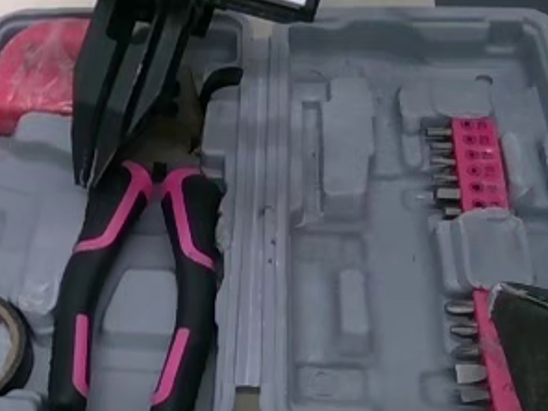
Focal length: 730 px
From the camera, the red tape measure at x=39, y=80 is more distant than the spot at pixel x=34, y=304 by 5.6 cm.
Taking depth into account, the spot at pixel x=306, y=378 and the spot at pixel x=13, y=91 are 16.8 cm apart.
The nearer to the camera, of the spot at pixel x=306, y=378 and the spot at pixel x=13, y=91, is the spot at pixel x=306, y=378.
